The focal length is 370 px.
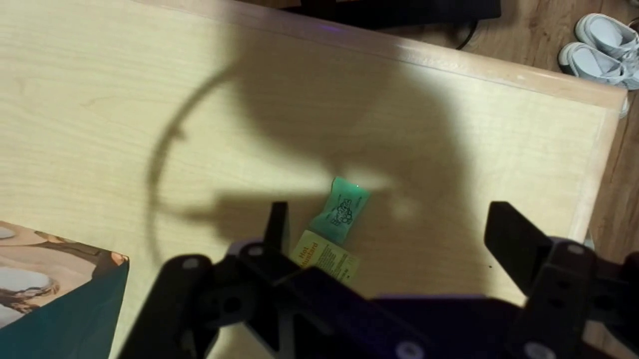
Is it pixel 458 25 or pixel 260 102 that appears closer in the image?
pixel 260 102

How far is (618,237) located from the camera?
1103mm

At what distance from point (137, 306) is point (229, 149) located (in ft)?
0.597

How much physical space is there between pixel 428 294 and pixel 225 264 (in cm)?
28.1

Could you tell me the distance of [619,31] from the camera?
1.037 metres

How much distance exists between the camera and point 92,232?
361 millimetres

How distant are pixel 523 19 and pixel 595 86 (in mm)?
912

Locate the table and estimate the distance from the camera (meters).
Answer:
(100, 124), 0.354 meters

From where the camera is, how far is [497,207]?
0.152 metres

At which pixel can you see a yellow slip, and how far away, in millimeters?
[326, 256], 332 millimeters

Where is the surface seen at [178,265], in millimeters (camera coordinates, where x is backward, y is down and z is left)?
(-104, 24, 41)

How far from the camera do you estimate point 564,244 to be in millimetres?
122

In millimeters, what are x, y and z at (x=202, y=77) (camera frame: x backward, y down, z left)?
(-347, -98, 113)

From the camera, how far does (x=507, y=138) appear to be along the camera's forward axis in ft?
1.108

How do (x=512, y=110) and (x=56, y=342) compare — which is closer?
(x=56, y=342)

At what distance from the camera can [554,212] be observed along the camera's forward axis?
339 millimetres

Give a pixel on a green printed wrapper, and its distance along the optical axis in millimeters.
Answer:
(342,207), 339 millimeters

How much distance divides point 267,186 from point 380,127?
12.0cm

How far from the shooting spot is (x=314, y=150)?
34.6 centimetres

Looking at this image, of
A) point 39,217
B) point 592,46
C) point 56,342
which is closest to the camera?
point 56,342
